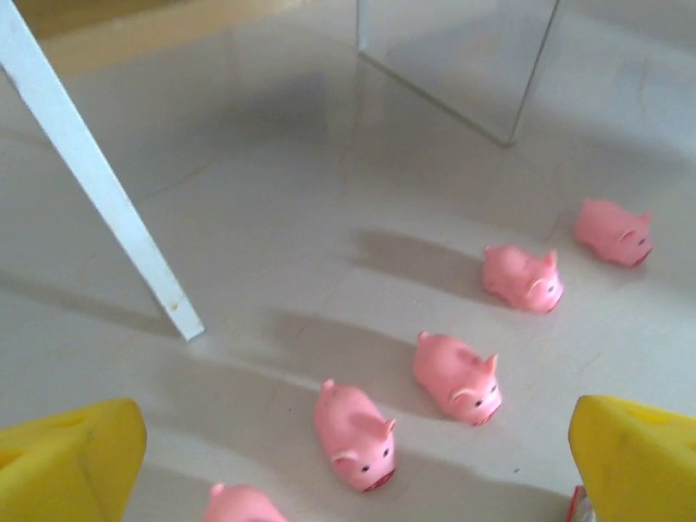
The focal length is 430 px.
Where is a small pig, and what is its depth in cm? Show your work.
Location: (356, 437)
Edges: (316, 403), (393, 472)
Size in the image = sqrt((393 - 316)^2 + (472 - 403)^2) = 103 px
Physical size: about 4.5 cm
Distance from the camera = focal length * physical size / size in the image = 430 * 4.5 / 103 = 18.8 cm
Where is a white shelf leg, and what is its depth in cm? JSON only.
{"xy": [25, 64], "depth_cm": 12.2}
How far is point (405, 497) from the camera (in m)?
0.192
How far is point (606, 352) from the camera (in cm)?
23.4
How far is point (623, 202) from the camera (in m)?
0.307
